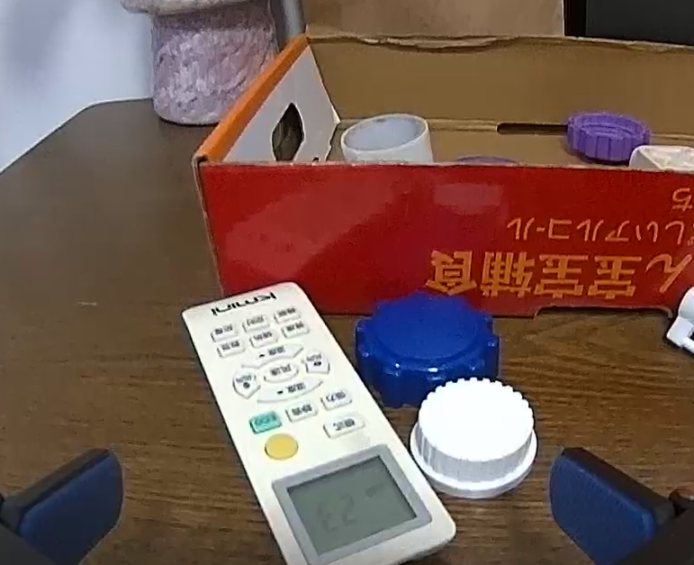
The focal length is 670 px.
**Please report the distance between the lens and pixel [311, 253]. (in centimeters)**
26.8

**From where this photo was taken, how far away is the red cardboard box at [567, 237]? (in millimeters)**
249

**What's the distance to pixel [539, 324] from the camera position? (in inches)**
10.7

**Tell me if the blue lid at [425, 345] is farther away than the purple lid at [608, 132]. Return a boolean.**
false

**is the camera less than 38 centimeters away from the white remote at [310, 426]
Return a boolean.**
true

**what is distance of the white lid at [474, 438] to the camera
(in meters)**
0.201

